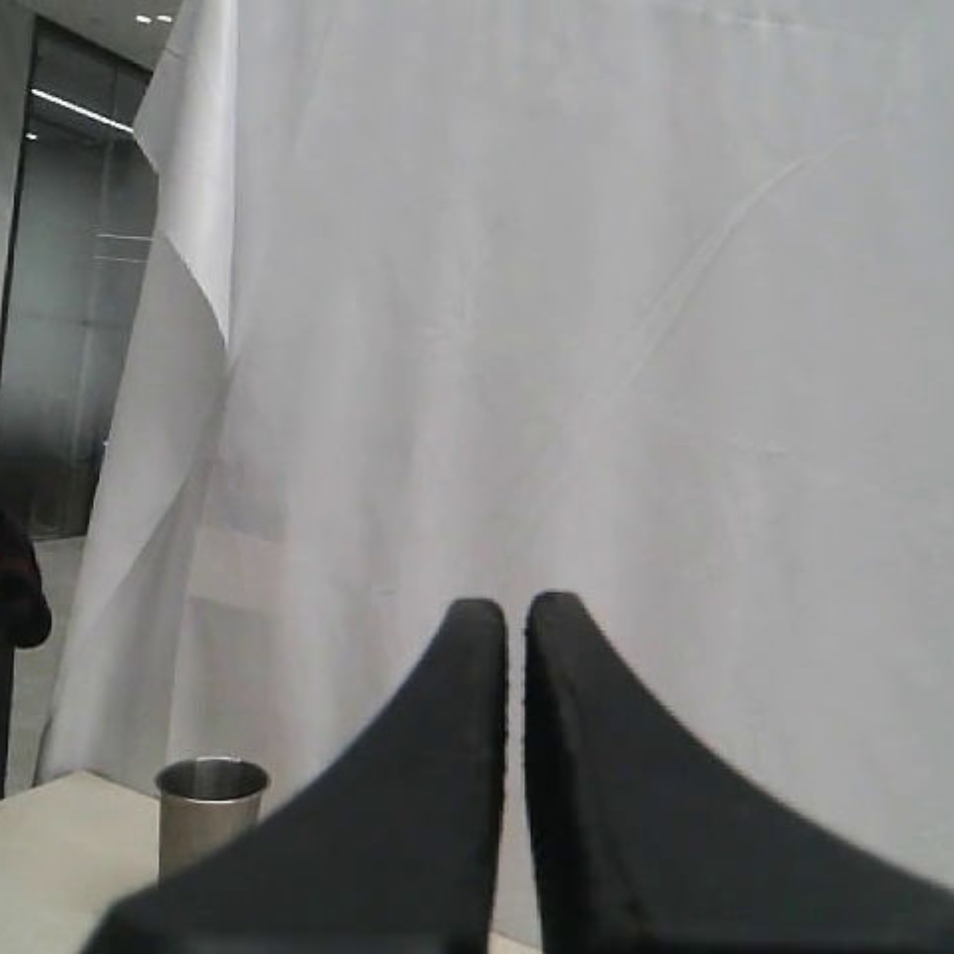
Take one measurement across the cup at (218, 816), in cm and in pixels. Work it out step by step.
True size ≈ 7.7 cm
Edges: (160, 818), (258, 816)
Apparent size = √((258 - 160)² + (818 - 816)²) = 98 px
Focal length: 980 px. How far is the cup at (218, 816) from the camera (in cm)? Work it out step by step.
Distance from the camera = focal length × true size / apparent size = 980 × 7.7 / 98 = 77.0 cm
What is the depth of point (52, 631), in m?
1.335
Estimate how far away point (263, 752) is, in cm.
98.4
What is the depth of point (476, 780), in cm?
7.5
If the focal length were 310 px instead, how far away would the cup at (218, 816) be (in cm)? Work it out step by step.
Distance from the camera = focal length × true size / apparent size = 310 × 7.7 / 98 = 24.4 cm
